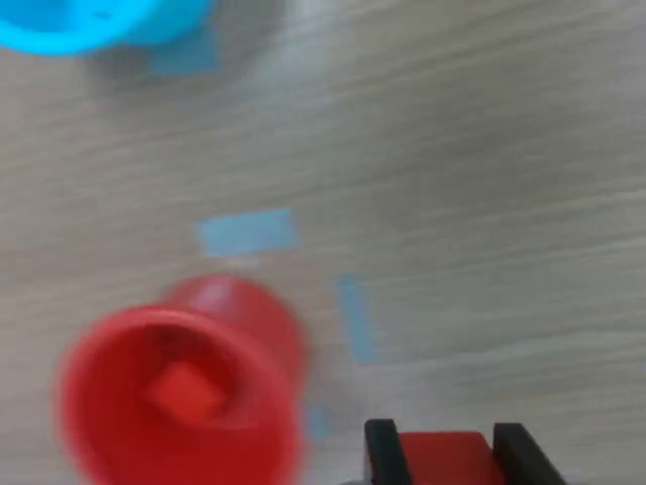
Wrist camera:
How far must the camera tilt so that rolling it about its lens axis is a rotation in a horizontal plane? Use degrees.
16
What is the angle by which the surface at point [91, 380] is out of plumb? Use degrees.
6
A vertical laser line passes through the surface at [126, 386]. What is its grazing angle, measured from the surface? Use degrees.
4
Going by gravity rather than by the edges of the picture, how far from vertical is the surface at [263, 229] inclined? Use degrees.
90
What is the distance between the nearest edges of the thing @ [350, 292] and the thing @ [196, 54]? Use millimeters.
107
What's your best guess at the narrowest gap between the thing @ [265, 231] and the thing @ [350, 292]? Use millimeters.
24
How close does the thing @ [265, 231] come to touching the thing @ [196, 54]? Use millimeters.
64
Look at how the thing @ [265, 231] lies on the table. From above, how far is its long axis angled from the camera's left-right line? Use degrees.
8
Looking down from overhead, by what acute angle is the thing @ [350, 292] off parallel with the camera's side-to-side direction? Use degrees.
78
